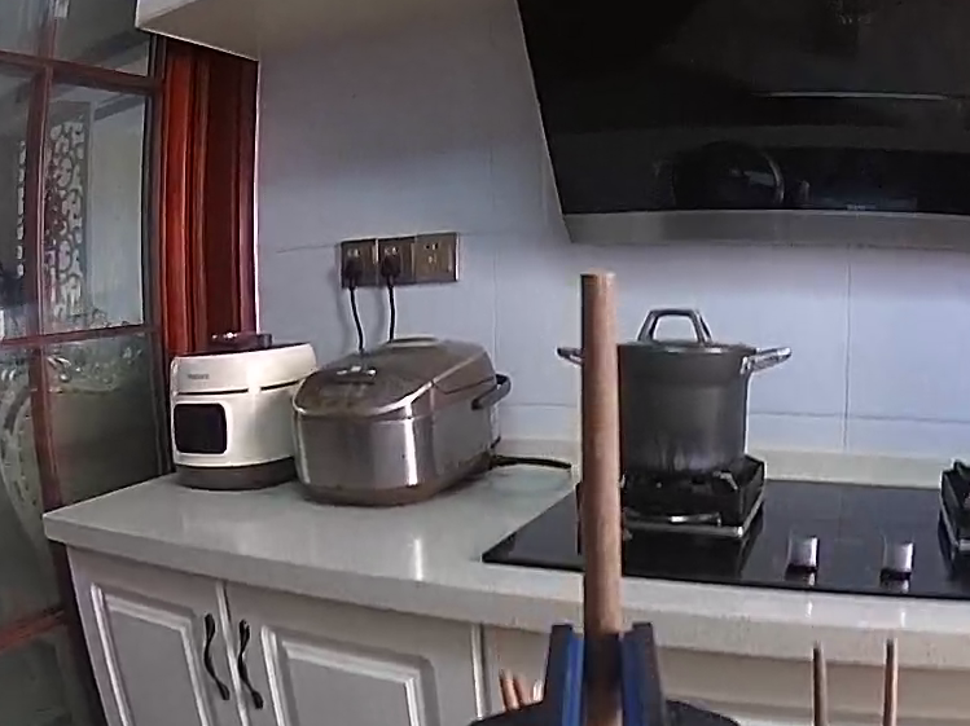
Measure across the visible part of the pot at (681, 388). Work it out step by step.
Real size ≈ 17.9 cm
Edge pixels: (653, 472), (710, 335)
Size in the image = sqrt((710 - 653)^2 + (472 - 335)^2) = 148 px
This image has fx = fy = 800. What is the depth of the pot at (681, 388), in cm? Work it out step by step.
Distance = focal length * real size / size in the image = 800 * 17.9 / 148 = 96.8 cm
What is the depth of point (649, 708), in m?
0.098
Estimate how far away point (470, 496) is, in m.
1.150
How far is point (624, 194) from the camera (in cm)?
114.8
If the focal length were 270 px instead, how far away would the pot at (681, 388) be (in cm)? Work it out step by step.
Distance = focal length * real size / size in the image = 270 * 17.9 / 148 = 32.7 cm
